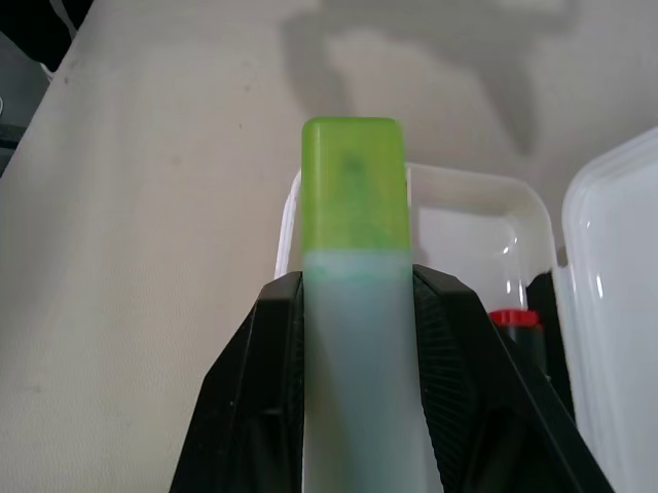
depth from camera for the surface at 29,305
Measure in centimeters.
The surface at 29,305 sits about 13.4 cm away.
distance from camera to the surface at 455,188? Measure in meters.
The depth is 0.166 m.
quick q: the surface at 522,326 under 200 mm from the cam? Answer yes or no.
yes
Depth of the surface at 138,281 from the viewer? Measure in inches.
It's 5.6 in away.
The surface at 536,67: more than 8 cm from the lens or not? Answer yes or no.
yes
